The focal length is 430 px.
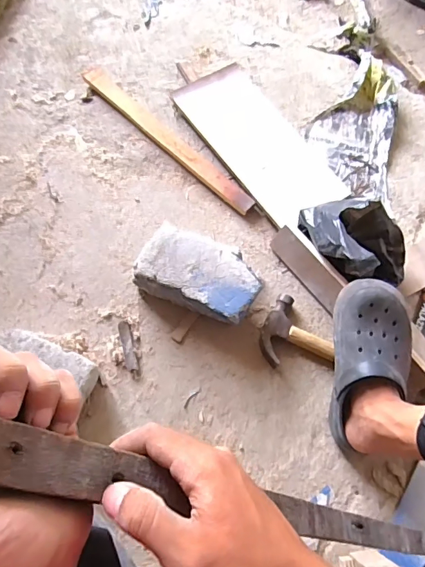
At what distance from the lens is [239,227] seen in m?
0.854

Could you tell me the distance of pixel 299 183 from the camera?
88.2 cm

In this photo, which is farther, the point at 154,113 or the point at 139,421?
the point at 154,113

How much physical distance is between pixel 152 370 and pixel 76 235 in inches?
11.89

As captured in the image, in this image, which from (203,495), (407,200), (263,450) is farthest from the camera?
(407,200)

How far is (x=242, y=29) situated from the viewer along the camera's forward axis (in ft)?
3.376

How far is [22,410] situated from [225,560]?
0.126 m

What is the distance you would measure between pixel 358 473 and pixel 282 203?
50.1 cm

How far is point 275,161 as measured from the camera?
0.899m

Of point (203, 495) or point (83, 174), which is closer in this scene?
point (203, 495)

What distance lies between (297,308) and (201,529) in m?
0.613

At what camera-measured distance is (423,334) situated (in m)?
0.778

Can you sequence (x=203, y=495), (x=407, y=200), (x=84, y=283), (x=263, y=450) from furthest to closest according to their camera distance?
(x=407, y=200) > (x=84, y=283) > (x=263, y=450) > (x=203, y=495)

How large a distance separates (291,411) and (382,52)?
0.895m

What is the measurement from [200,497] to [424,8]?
134.2 centimetres

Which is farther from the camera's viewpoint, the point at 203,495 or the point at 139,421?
the point at 139,421

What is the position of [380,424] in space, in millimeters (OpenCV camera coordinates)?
(230, 193, 594)

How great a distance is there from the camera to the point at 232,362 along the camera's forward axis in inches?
29.84

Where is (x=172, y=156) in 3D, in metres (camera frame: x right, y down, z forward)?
(-0.084, -0.263, 0.900)

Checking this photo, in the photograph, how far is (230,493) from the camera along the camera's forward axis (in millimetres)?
238

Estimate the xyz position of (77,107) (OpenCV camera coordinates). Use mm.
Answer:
(-293, -382, 941)

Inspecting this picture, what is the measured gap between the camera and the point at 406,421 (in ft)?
1.877

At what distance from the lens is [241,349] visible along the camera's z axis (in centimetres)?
76.5
